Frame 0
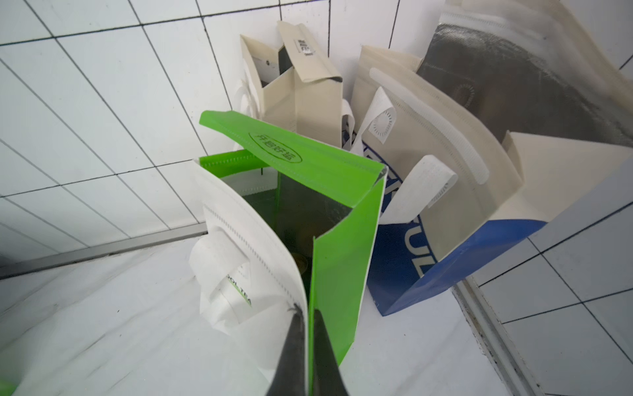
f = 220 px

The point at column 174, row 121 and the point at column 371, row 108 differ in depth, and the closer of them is the point at column 371, row 108.
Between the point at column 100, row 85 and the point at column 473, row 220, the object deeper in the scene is the point at column 100, row 85.
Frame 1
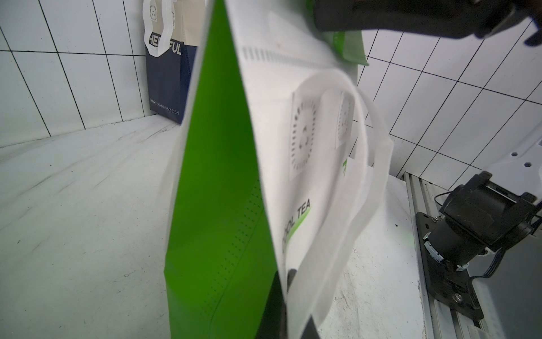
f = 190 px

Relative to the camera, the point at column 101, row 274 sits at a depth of 21.4 centimetres.
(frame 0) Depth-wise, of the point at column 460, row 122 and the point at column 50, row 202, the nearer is the point at column 460, row 122.
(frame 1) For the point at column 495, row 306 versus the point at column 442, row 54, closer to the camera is the point at column 495, row 306.
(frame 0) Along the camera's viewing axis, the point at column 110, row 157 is 30.6 centimetres out.
